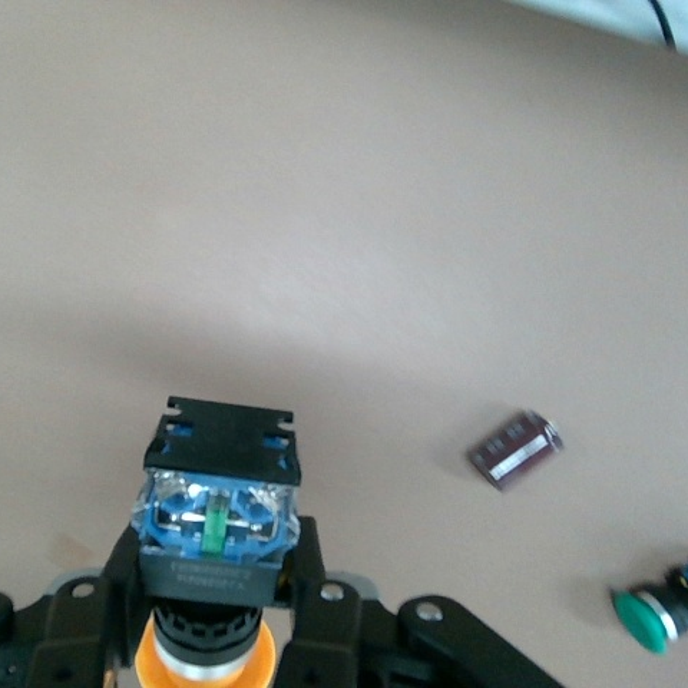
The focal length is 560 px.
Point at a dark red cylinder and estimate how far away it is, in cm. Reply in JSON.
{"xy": [515, 450], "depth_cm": 35.8}
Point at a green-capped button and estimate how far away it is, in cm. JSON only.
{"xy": [661, 614], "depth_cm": 35.7}
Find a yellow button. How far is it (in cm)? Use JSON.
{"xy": [218, 493], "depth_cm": 12.7}
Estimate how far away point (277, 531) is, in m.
0.13
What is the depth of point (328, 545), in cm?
38.9
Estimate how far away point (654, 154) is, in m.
0.36
